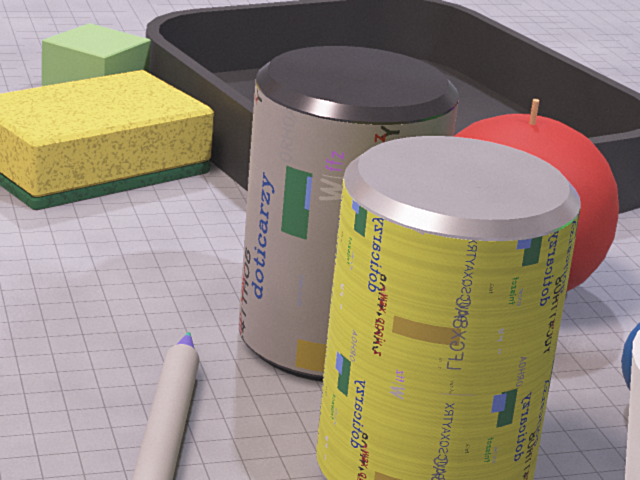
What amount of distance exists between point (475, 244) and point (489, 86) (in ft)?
1.48

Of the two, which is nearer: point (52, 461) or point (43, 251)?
point (52, 461)

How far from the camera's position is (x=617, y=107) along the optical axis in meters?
0.79

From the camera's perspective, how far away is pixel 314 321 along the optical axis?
21.73 inches

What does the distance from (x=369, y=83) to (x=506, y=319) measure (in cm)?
12.5

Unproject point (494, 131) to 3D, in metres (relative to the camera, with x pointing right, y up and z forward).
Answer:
(0.071, 0.044, 0.614)

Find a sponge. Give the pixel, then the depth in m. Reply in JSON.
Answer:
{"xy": [100, 138], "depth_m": 0.688}

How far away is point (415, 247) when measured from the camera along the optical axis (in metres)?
0.45

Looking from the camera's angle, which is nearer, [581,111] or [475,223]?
[475,223]

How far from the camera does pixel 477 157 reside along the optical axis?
0.49m

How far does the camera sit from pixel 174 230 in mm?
675

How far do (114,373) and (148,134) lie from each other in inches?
6.90

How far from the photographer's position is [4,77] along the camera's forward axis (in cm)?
83.5

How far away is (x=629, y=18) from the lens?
41.35 inches

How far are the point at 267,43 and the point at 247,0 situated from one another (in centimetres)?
14.6

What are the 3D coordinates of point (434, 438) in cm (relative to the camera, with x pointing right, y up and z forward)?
(3.5, -6.1, 46.9)

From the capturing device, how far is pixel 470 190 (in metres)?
0.46

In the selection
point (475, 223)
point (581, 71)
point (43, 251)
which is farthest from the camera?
point (581, 71)
